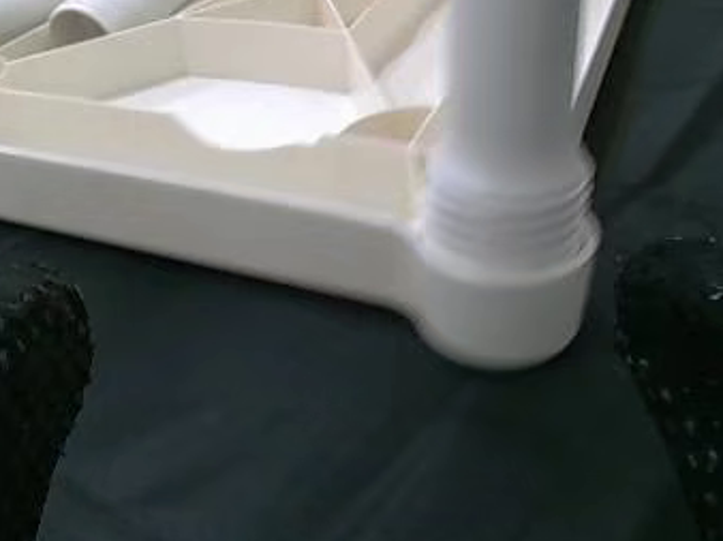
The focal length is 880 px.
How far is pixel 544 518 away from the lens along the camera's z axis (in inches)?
8.45

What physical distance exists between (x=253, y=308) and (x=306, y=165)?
50 mm

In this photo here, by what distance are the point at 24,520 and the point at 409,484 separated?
154 millimetres

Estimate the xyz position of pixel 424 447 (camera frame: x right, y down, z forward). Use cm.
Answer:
(1.6, 4.6, 23.4)

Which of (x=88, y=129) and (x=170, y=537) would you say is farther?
(x=88, y=129)

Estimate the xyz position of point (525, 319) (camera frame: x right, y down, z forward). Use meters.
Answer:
(0.045, 0.013, 0.249)

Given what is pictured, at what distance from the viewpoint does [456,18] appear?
0.227m

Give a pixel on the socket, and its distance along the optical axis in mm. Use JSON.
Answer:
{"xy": [503, 281], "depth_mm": 243}

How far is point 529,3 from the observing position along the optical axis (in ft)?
0.705

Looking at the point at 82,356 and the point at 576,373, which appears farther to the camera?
the point at 576,373

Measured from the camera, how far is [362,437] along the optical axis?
0.237 metres

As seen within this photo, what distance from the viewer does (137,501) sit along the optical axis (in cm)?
22.0

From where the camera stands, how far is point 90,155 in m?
0.322

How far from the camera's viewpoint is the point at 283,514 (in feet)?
0.710

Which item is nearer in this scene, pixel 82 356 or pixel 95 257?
pixel 82 356

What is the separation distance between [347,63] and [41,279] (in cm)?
33.8

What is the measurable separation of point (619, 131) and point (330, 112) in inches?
5.04

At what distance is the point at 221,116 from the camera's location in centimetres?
39.8
